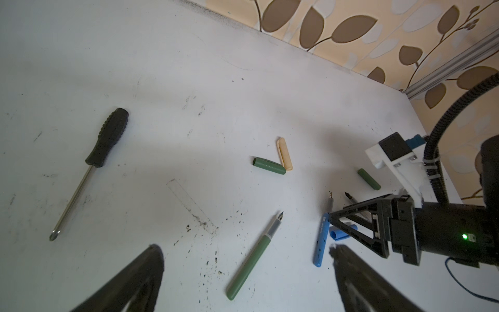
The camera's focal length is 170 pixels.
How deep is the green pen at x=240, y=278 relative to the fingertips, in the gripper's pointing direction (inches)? 2.5 in
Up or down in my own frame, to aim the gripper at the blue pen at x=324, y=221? down
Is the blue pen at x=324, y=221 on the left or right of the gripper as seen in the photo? right
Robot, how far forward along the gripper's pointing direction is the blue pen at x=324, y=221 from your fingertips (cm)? 15.2 cm
